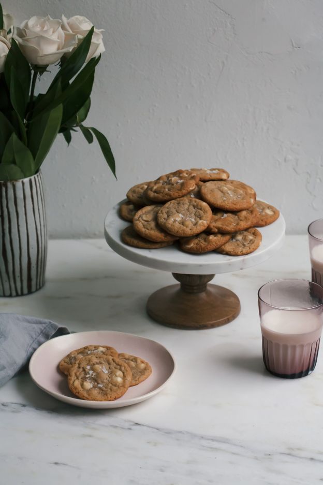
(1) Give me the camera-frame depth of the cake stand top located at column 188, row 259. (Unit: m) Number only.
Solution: 1.29
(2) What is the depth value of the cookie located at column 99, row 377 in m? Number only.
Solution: 1.21
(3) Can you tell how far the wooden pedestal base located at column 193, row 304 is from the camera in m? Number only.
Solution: 1.42
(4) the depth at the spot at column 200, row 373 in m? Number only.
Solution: 1.29
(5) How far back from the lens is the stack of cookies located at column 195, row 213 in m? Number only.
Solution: 1.31
